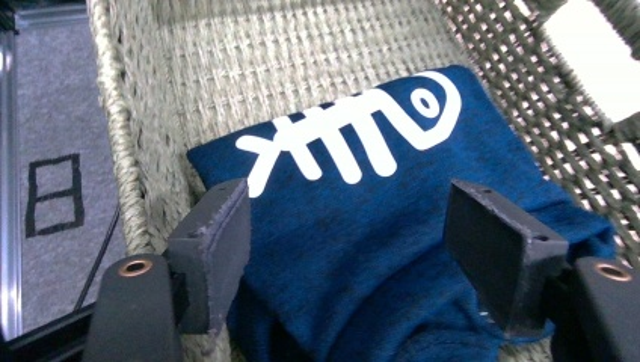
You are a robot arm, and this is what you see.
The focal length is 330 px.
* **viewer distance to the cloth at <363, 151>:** 22.5 cm
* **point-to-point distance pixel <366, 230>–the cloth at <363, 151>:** 5.5 cm
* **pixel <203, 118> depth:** 23.9 cm
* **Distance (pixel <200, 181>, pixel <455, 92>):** 19.8 cm
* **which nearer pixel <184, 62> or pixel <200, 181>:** pixel <200, 181>
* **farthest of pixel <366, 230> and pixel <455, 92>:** pixel <455, 92>
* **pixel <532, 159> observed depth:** 23.8 cm
